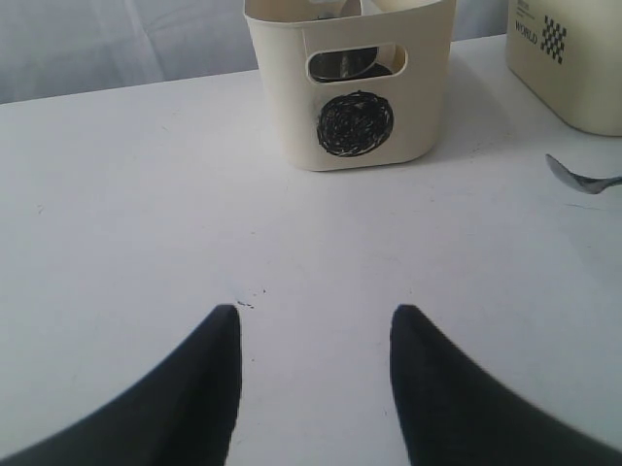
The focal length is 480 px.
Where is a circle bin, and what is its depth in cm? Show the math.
Position in the image: (362, 120)
Edges: (263, 85), (444, 85)
Size in pixels = 444 − 263 = 181 px
Physical size ≈ 15.5 cm
Depth = focal length × physical size / size in pixels = 480 × 15.5 / 181 = 41.1 cm
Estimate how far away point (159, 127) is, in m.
0.578
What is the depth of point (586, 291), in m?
0.308
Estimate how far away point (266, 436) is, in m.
0.255
